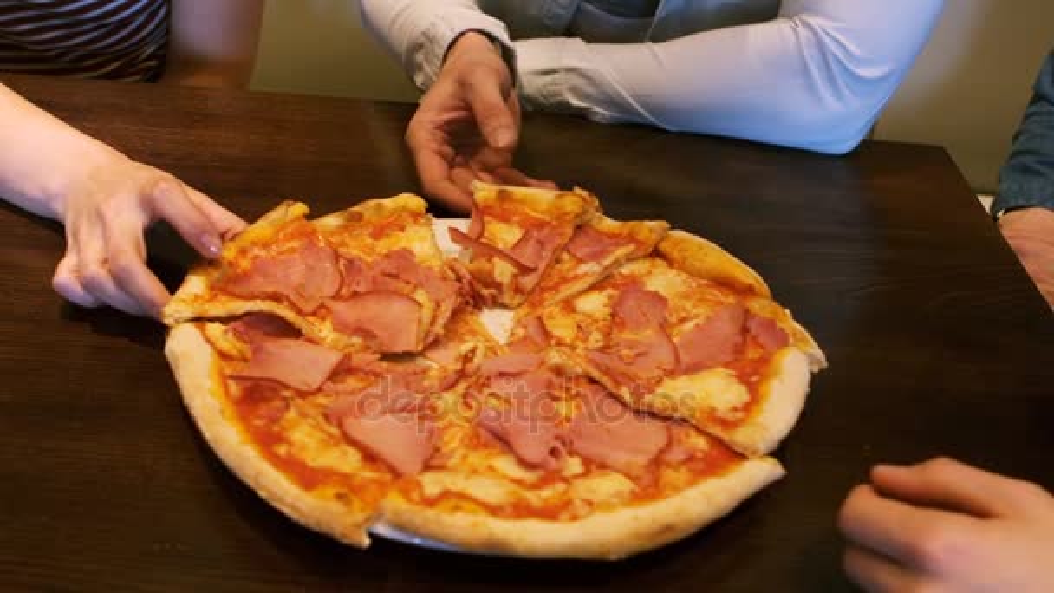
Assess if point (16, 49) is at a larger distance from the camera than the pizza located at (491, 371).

yes

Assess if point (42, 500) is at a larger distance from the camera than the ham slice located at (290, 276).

no

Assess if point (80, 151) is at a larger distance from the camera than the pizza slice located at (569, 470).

yes

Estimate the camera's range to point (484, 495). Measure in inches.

Approximately 26.4 inches.

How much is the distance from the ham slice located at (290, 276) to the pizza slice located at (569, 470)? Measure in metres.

They're about 0.197 metres apart.

